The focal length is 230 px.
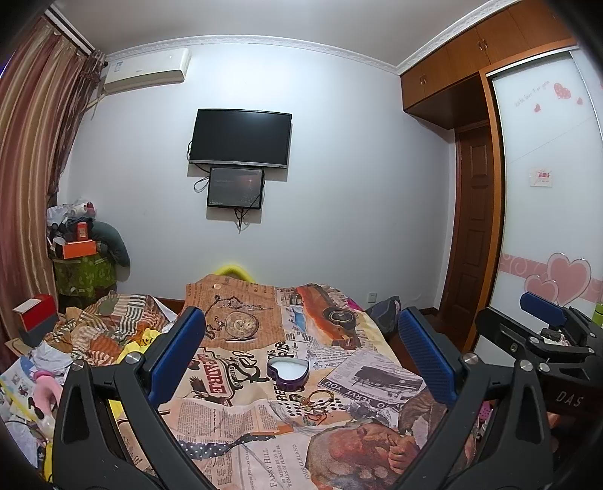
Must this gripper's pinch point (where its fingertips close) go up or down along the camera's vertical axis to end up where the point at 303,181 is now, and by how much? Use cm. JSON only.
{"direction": "up", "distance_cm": 50.1}

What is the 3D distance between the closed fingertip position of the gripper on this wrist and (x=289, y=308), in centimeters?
87.9

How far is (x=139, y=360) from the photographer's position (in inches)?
2.50

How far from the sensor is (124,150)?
1.364 m

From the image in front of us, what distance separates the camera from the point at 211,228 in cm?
161.8

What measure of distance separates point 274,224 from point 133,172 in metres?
1.242

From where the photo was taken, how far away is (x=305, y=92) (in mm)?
1606

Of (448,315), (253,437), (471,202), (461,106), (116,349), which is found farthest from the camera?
(448,315)

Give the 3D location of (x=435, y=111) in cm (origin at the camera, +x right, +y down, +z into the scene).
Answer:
(122.1, -120.2, 160.6)

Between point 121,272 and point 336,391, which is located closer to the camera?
point 336,391

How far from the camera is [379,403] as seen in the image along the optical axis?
0.376 m

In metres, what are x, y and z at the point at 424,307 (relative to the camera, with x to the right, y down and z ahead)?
(1.299, 0.684, 2.152)

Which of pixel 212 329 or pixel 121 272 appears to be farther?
pixel 121 272

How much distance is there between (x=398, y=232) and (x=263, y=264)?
3.930ft

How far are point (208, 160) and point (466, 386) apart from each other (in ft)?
5.619

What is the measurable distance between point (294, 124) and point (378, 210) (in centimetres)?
98.2

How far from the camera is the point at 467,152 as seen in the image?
5.682 feet

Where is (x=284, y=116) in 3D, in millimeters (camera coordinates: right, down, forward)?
(-133, -939, 1539)

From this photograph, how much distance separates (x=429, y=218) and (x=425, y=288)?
2.334 feet

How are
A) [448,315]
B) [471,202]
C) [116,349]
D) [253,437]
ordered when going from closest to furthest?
[253,437] < [116,349] < [471,202] < [448,315]

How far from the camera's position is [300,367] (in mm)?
499

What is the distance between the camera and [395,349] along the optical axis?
1.573m

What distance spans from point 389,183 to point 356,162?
0.356 meters

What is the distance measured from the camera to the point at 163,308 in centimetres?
99.3

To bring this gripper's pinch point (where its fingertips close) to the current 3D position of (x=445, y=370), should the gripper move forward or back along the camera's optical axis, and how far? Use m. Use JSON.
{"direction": "back", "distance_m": 0.065}

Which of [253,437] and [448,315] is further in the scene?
[448,315]

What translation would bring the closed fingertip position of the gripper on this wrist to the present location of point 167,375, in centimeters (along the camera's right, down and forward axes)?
(-5.3, 1.8, -6.1)
